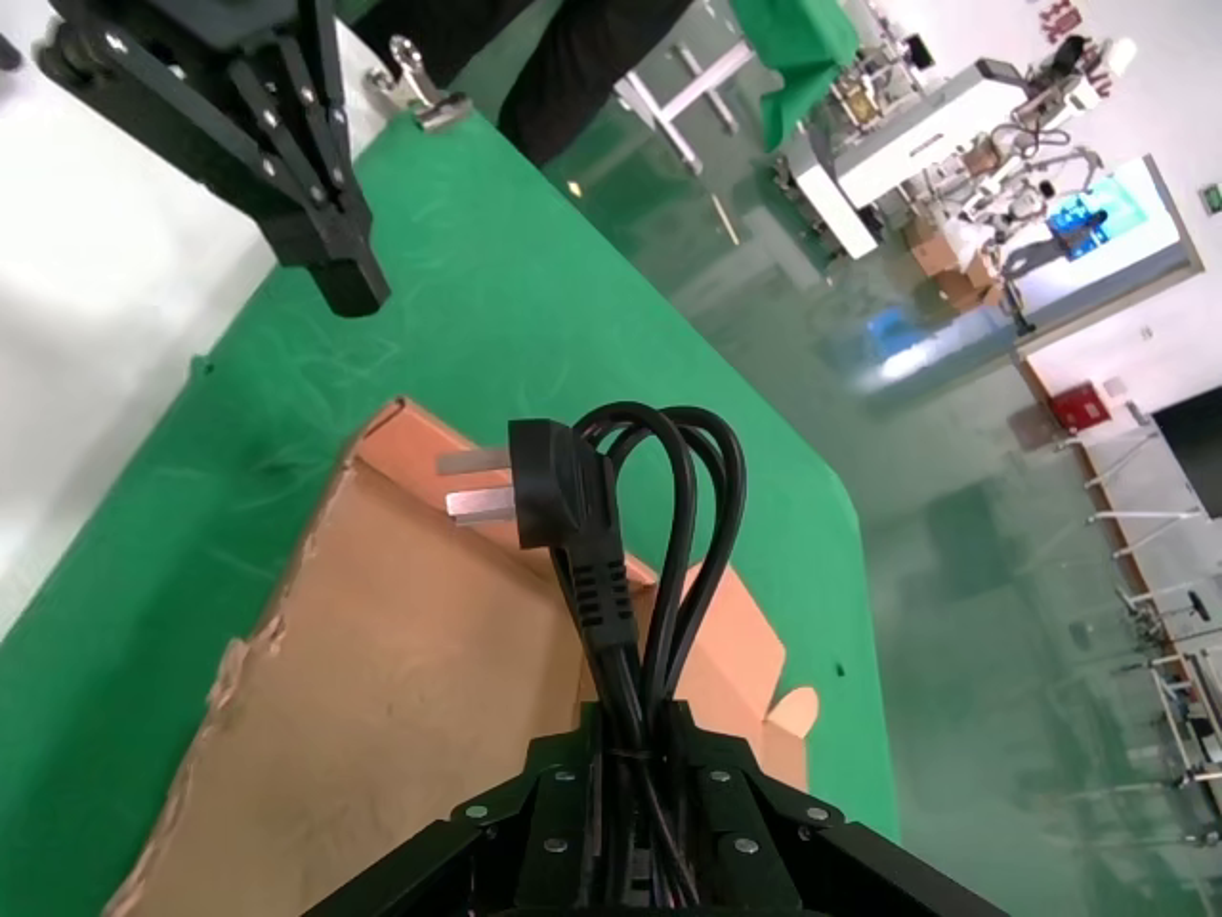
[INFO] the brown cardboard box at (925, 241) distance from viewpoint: 535.3 cm
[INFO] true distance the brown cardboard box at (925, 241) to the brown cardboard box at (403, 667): 577.6 cm
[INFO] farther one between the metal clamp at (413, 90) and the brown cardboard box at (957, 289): The brown cardboard box
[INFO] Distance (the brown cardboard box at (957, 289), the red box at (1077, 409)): 147.1 cm
